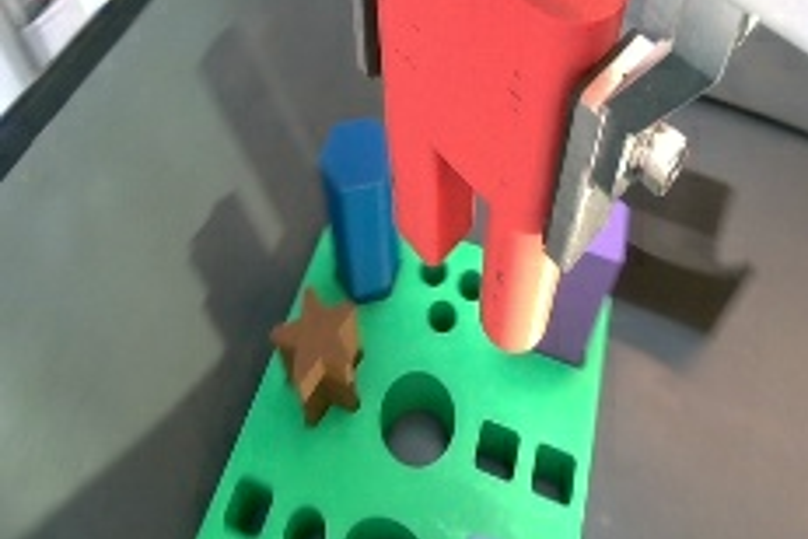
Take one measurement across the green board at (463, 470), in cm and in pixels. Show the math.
True size: about 22.8 cm
Edge pixels: (260, 385), (583, 520)
Apparent size = sqrt((583 - 260)^2 + (520 - 385)^2) = 350 px
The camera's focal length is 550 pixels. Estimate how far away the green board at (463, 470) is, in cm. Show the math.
Distance from the camera = focal length * true size / apparent size = 550 * 22.8 / 350 = 35.8 cm
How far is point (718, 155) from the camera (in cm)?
56.4
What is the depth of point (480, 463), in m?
0.406
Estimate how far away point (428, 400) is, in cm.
41.8
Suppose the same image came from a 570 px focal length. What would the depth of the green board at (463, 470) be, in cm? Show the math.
Distance from the camera = focal length * true size / apparent size = 570 * 22.8 / 350 = 37.1 cm
